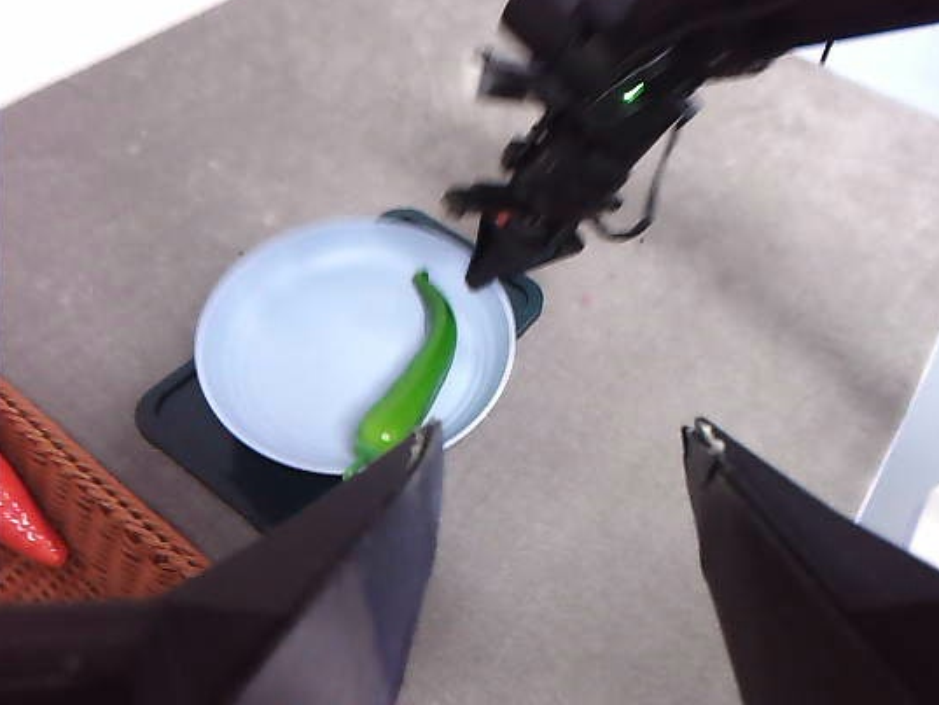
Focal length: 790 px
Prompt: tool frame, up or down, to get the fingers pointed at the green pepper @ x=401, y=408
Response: Down.

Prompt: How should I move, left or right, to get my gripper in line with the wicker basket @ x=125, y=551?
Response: Left.

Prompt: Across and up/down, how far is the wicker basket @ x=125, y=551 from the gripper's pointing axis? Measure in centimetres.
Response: 23.9 cm to the left, 21.4 cm down.

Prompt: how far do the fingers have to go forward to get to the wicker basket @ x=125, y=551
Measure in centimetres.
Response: About 24.0 cm.

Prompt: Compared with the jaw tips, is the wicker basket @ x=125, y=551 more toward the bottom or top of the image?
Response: Bottom.

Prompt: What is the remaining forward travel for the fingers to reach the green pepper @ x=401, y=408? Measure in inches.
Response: About 13.7 in.

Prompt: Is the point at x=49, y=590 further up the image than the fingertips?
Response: No.

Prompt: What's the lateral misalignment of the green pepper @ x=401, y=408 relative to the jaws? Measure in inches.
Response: 4.3 in to the left.

